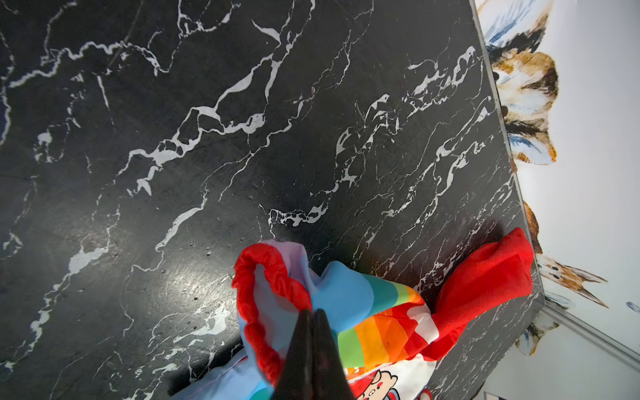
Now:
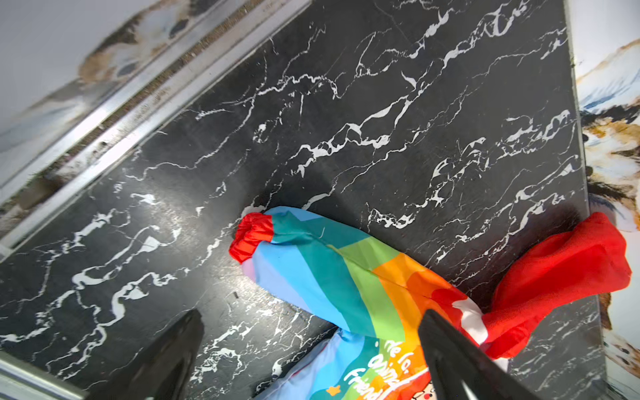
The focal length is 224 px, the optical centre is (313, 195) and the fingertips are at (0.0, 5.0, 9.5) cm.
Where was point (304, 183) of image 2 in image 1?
[156, 202]
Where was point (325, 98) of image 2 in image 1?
[142, 75]
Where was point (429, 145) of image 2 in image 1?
[321, 116]
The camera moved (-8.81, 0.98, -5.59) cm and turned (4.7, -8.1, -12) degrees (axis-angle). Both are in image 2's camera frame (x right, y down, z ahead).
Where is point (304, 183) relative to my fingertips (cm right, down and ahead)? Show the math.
In image 1: (156, 202)
Lens distortion: small
With the camera's turn undone = (156, 202) rotated by (-4.7, 8.1, 12) degrees = (199, 192)
Disparity in x = 199 - 304 = -105 px
Pixels from centre = 199 - 313 = -114 px
Depth = (focal length · move right - pixels from centre · move ahead) / disparity = (224 · (-8.81) - (-114) · (-5.59)) / (-105) = (-1973.44 - 637.26) / (-105) = -2610.7 / (-105) = 24.9 cm
Right of the camera = (x - centre x) · depth / focal length = (304 - 313) · 24.9 / 224 = -1.0 cm
Down from the camera = (y - centre y) · depth / focal length = (183 - 195) · 24.9 / 224 = -1.3 cm
Offset = (right, down, depth) - fingertips = (-1.0, -1.3, 24.9) - (0.0, 5.0, 9.5) = (-1.0, -6.3, 15.4) cm
Between the fingers? no
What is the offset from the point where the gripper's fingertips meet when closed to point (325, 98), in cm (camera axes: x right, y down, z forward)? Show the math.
In image 1: (142, 75)
Lens distortion: small
With the camera's turn undone = (142, 75) rotated by (-4.7, 8.1, 12) degrees = (216, 81)
Disparity in x = 216 - 325 = -109 px
Pixels from centre = 216 - 313 = -97 px
Depth = (focal length · move right - pixels from centre · move ahead) / disparity = (224 · (-8.81) - (-97) · (-5.59)) / (-109) = (-1973.44 - 542.23) / (-109) = -2515.67 / (-109) = 23.1 cm
Right of the camera ≈ 1.3 cm
Down from the camera ≈ -9.4 cm
Offset = (right, down, depth) - fingertips = (1.3, -9.4, 23.1) - (0.0, 5.0, 9.5) = (1.3, -14.4, 13.6) cm
Between the fingers? no
